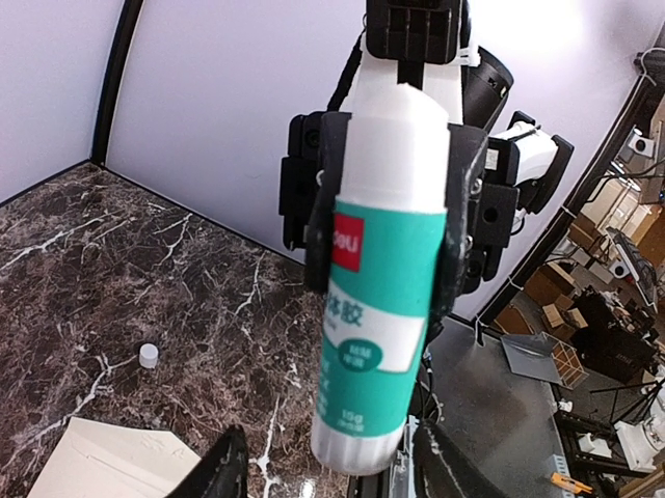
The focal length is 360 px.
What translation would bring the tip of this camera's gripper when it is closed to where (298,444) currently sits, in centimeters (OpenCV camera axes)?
(-3.4, 19.0, 31.0)

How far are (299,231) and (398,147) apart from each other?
11.1cm

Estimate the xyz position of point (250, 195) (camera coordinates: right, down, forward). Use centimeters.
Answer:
(-15.5, -11.7, 74.1)

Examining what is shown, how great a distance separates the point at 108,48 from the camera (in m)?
0.585

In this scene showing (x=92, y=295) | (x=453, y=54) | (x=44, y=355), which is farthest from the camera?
(x=92, y=295)

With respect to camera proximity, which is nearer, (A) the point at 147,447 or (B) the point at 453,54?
(B) the point at 453,54

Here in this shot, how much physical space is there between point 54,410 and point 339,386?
1.316ft

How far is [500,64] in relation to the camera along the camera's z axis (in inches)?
6.89

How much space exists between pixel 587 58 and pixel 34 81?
1017 millimetres

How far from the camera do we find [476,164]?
0.101 meters

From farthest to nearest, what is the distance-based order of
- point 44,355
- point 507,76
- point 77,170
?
point 77,170, point 44,355, point 507,76

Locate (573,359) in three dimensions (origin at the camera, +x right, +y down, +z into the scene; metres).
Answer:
(2.019, 0.884, 2.314)

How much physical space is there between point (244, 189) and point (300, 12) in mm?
377

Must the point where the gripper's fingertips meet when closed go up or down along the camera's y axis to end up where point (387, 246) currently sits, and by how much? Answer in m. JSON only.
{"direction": "up", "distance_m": 0.055}

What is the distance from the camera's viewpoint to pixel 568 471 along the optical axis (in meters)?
0.507

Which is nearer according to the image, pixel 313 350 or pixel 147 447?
pixel 147 447

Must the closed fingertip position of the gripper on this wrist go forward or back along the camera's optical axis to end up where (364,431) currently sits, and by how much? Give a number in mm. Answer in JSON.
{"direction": "back", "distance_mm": 21}

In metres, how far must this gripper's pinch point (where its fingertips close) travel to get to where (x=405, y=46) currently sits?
0.139

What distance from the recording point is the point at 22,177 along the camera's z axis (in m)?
0.516

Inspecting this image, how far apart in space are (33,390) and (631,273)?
919 millimetres

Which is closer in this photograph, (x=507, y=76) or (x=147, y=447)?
(x=507, y=76)

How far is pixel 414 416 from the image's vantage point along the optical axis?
1.687ft

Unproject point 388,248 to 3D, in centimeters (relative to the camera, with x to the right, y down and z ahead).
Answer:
(1.1, 0.0, 6.2)

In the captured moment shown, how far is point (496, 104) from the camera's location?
188 millimetres

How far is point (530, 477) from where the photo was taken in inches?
18.70

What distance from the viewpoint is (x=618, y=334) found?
96.19 inches

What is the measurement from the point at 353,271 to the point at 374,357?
0.058 ft
